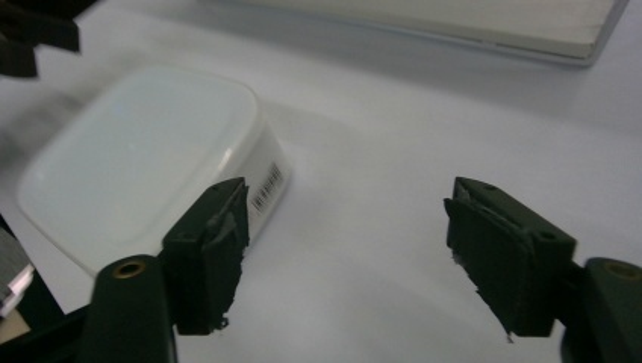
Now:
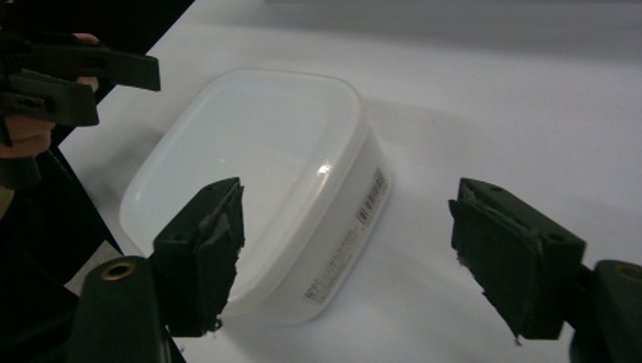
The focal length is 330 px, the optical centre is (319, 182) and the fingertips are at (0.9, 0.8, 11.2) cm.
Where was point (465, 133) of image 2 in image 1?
[357, 142]
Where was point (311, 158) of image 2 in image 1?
[212, 148]
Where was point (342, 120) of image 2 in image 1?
[242, 118]
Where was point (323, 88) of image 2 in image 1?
[228, 90]
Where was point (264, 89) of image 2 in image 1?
[176, 85]
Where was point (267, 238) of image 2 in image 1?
[165, 216]
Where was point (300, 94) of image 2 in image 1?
[209, 93]
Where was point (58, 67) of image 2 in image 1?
out of view
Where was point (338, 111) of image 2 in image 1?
[239, 110]
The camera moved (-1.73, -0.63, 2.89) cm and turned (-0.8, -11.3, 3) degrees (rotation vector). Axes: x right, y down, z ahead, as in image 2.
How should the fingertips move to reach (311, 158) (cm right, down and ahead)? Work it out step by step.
Match in image 1: (212, 148)
Lens distortion: small
With the camera's turn undone = (212, 148) rotated by (0.8, 11.3, -3) degrees = (279, 149)
Parallax in x = 279 - 311 = -32 px
Pixels from centre = 279 - 319 = -40 px
Depth = (focal length · move right - pixels from centre · move ahead) / parallax = (330 · (-1.73) - (-40) · 2.89) / (-32) = (-570.9 - (-115.6)) / (-32) = -455.3 / (-32) = 14.2 cm
Right of the camera = (x - centre x) · depth / focal length = (311 - 319) · 14.2 / 330 = -0.3 cm
Down from the camera = (y - centre y) · depth / focal length = (158 - 182) · 14.2 / 330 = -1.0 cm
From the fingertips = (right, down, depth) - fingertips = (-0.3, -1.0, 14.2) - (0.9, 0.8, 11.2) = (-1.2, -1.8, 3.0) cm
Would the fingertips close on that exact spot? no
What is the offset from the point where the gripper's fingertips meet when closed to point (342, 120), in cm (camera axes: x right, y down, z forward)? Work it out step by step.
Match in image 1: (242, 118)
Lens distortion: small
With the camera's turn undone = (242, 118) rotated by (0.8, 11.3, -3) degrees = (305, 117)
Parallax in x = 305 - 342 = -37 px
Pixels from centre = 305 - 319 = -14 px
Depth = (focal length · move right - pixels from centre · move ahead) / parallax = (330 · (-1.73) - (-14) · 2.89) / (-37) = (-570.9 - (-40.46)) / (-37) = -530.44 / (-37) = 14.3 cm
Right of the camera = (x - centre x) · depth / focal length = (342 - 319) · 14.3 / 330 = 1.0 cm
Down from the camera = (y - centre y) · depth / focal length = (120 - 182) · 14.3 / 330 = -2.7 cm
From the fingertips = (right, down, depth) - fingertips = (1.0, -2.7, 14.3) - (0.9, 0.8, 11.2) = (0.1, -3.5, 3.1) cm
Would the fingertips close on that exact spot? no
